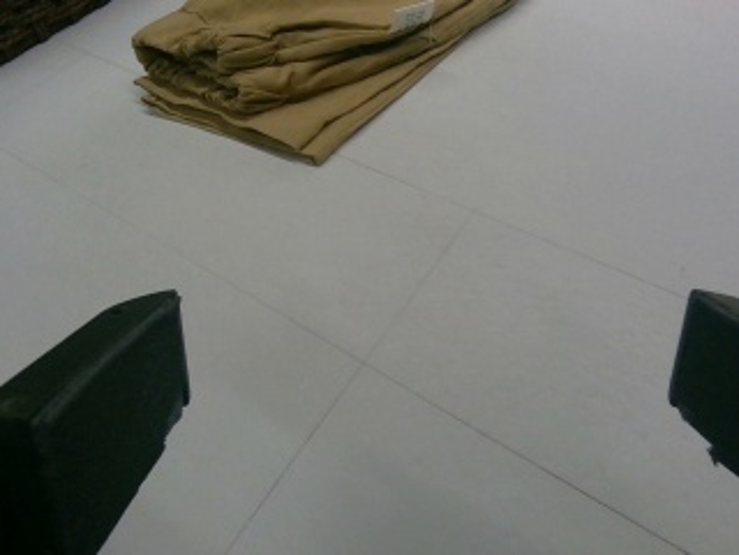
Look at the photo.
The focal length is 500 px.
What's the depth to the surface at column 456, row 82? Report lengths in m. Answer in JSON. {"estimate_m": 0.297}
What's the depth to the surface at column 523, row 181? Report lengths in m. Answer in JSON. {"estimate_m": 0.248}
What's the depth to the surface at column 192, row 176? Report lengths in m. Answer in JSON. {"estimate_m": 0.271}
